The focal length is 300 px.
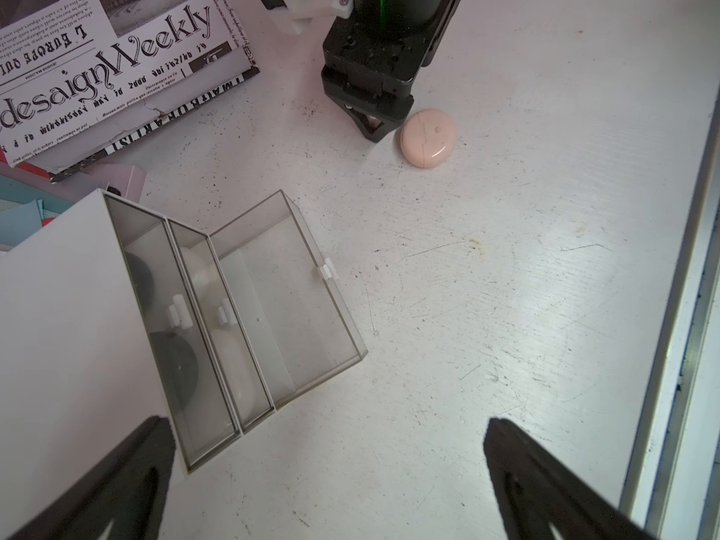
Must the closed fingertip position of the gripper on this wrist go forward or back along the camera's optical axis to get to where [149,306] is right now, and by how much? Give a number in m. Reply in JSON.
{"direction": "forward", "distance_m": 0.062}

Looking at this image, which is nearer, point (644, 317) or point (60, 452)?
point (60, 452)

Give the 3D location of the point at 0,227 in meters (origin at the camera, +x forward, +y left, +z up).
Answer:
(0.298, 0.386, 0.042)

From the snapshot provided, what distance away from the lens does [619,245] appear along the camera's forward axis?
0.26 meters

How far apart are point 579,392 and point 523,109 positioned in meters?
0.23

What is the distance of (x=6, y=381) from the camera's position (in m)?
0.16

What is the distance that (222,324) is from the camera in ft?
0.69

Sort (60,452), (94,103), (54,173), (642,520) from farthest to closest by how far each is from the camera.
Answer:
(54,173), (94,103), (642,520), (60,452)

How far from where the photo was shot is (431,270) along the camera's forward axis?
0.27 meters

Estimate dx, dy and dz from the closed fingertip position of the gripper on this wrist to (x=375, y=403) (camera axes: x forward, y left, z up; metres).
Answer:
(0.169, -0.018, -0.060)

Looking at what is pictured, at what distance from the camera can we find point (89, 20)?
27.8 cm

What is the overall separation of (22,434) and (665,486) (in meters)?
0.41

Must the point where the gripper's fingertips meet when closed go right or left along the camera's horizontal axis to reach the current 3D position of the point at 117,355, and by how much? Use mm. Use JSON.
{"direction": "left", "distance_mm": 120}

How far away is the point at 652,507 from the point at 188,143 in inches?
20.05

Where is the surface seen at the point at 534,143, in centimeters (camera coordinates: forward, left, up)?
(27.6, -15.4, 10.5)

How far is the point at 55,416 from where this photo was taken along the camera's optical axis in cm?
15.1

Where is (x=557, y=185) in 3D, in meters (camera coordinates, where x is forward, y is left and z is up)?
(0.269, -0.168, 0.068)

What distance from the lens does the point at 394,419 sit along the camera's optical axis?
26.2 centimetres

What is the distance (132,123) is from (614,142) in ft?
1.50

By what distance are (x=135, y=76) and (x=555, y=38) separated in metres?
0.40

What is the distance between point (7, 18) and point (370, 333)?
45.7 cm

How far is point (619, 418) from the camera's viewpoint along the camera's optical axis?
0.24 metres

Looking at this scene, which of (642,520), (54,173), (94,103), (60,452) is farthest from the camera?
(54,173)

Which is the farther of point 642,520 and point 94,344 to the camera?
point 642,520

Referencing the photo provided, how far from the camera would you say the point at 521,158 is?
276mm

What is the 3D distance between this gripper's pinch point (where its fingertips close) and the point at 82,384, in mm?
151

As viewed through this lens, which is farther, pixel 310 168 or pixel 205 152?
pixel 205 152
